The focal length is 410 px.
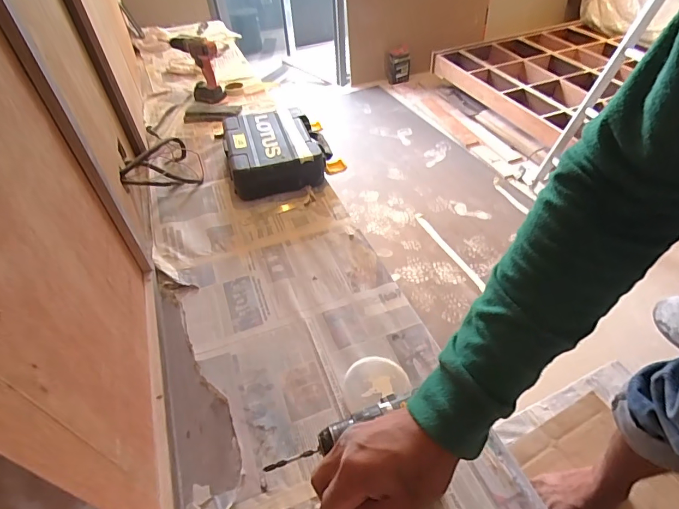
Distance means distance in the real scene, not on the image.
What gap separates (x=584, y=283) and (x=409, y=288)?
5.130 feet

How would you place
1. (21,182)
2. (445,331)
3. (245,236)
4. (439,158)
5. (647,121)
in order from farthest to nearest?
1. (439,158)
2. (445,331)
3. (245,236)
4. (21,182)
5. (647,121)

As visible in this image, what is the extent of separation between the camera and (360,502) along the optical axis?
1.054 feet

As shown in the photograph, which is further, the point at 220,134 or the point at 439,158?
the point at 439,158

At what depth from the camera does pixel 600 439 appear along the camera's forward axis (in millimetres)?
882

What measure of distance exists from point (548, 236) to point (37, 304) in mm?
490

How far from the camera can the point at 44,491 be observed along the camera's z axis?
31.5 cm

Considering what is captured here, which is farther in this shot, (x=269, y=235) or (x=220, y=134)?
(x=220, y=134)

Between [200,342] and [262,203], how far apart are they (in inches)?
17.42

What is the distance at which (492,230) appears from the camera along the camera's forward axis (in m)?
2.066

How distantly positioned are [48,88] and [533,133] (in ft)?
7.685

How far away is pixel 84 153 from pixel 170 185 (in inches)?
18.11

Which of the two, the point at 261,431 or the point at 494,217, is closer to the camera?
the point at 261,431

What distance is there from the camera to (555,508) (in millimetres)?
783

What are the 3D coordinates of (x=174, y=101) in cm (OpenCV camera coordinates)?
(-63.6, -59.0, 158.1)

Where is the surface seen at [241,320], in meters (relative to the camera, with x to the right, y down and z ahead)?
(-0.204, 0.137, 0.851)

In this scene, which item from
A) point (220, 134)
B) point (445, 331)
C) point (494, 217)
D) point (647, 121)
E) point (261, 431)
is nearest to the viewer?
point (647, 121)

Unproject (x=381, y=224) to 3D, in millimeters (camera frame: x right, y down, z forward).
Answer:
(224, -161, 2183)

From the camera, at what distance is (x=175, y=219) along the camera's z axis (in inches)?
42.40

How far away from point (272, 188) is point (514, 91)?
6.594 feet

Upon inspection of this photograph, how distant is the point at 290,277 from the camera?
0.930m

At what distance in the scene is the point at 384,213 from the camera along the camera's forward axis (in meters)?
2.235

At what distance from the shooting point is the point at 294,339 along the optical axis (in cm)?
81.0
